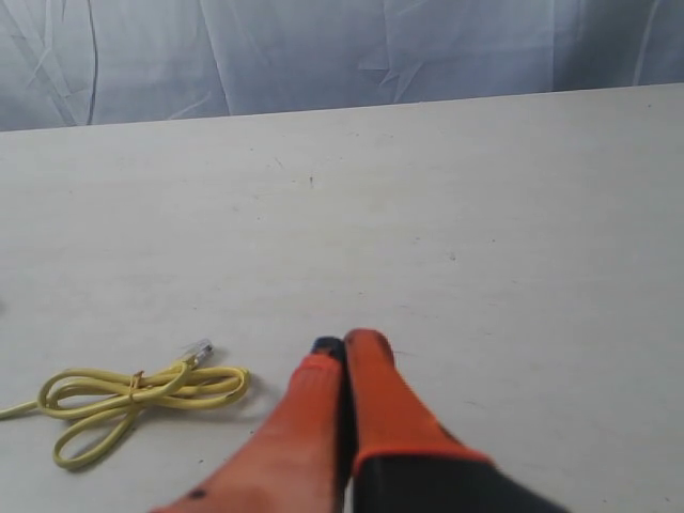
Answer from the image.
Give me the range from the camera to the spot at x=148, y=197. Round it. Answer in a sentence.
The spot at x=148, y=197 is at a depth of 0.53 m.
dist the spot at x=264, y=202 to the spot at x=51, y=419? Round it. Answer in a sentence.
The direct distance between the spot at x=264, y=202 and the spot at x=51, y=419 works out to 0.25 m.
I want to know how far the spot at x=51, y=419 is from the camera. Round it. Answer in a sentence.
Looking through the camera, the spot at x=51, y=419 is about 0.32 m away.
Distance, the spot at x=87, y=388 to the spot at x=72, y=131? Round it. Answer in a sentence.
The distance separating the spot at x=87, y=388 and the spot at x=72, y=131 is roughly 0.46 m.
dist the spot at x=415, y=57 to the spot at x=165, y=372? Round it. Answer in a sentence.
The spot at x=165, y=372 lies at a distance from the spot at x=415, y=57 of about 0.57 m.
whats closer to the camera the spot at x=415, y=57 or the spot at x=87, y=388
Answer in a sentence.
Of the spot at x=415, y=57 and the spot at x=87, y=388, the camera is closer to the spot at x=87, y=388.
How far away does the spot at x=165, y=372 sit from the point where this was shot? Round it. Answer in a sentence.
In this image, the depth of the spot at x=165, y=372 is roughly 0.32 m.
